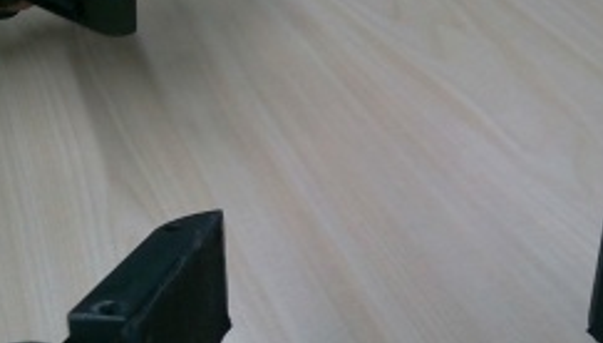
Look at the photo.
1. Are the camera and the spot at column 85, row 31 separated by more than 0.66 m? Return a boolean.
false
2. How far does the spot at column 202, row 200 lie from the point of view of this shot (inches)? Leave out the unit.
9.4
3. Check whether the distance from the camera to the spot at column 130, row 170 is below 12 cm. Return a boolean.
false
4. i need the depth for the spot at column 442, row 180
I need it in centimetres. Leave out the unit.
22.0
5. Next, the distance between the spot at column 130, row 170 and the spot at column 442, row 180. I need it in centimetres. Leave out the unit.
14.3
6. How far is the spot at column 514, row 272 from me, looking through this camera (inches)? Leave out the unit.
7.4
